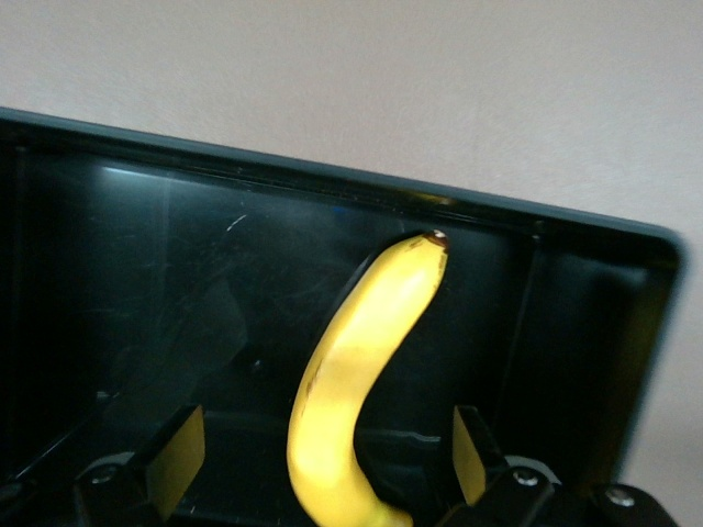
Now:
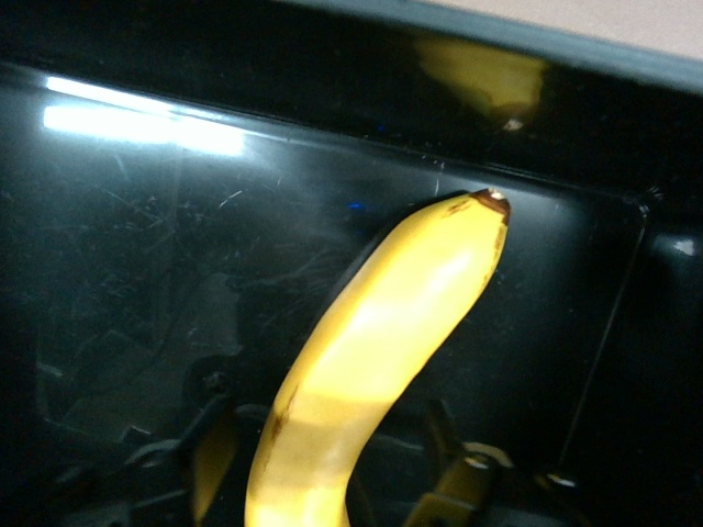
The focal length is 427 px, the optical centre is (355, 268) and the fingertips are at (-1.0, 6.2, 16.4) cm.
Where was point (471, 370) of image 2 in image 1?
[433, 349]
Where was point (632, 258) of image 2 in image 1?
[531, 269]
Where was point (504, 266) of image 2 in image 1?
[450, 278]
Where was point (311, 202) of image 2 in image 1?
[321, 241]
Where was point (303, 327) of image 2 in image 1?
[318, 326]
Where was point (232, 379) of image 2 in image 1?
[270, 364]
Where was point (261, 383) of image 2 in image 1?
[291, 366]
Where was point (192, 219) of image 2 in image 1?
[241, 256]
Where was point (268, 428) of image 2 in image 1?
[302, 390]
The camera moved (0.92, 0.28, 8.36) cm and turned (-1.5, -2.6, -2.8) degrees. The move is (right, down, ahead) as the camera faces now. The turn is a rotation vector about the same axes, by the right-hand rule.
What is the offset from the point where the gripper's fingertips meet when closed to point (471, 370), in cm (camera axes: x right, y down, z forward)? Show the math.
Same point in image 1: (433, 349)
Lens distortion: small
Corrected for the turn = (433, 349) rotated by (1.5, 2.6, 2.8) degrees = (449, 342)
Shift in y = 342 - 370 = -28 px
Pixels from centre = 342 - 268 = 74 px
Depth = (focal length × move down - pixels from centre × move ahead) / shift = (427 × 0.28 - 74 × 8.36) / (-28) = (119.56 - 618.64) / (-28) = -499.08 / (-28) = 17.8 cm
Right of the camera = (x - centre x) × depth / focal length = (471 - 355) × 17.8 / 427 = 4.8 cm
Down from the camera = (y - centre y) × depth / focal length = (370 - 268) × 17.8 / 427 = 4.3 cm
Offset = (right, down, depth) - fingertips = (4.8, 4.3, 17.8) - (-1.0, 6.2, 16.4) = (5.8, -1.9, 1.4) cm
Between the fingers? no
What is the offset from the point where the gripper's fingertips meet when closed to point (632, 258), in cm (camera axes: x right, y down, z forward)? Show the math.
Same point in image 1: (531, 269)
Lens distortion: small
Corrected for the turn = (531, 269) rotated by (1.5, 2.6, 2.8) degrees = (554, 267)
Shift in x = 554 - 632 = -78 px
Pixels from centre = 554 - 355 = 199 px
Depth = (focal length × move right - pixels from centre × move ahead) / shift = (427 × 0.92 - 199 × 8.36) / (-78) = (392.84 - 1663.64) / (-78) = -1270.8 / (-78) = 16.3 cm
Right of the camera = (x - centre x) × depth / focal length = (632 - 355) × 16.3 / 427 = 10.6 cm
Down from the camera = (y - centre y) × depth / focal length = (258 - 268) × 16.3 / 427 = -0.4 cm
Offset = (right, down, depth) - fingertips = (10.6, -0.4, 16.3) - (-1.0, 6.2, 16.4) = (11.6, -6.6, -0.1) cm
Between the fingers? no
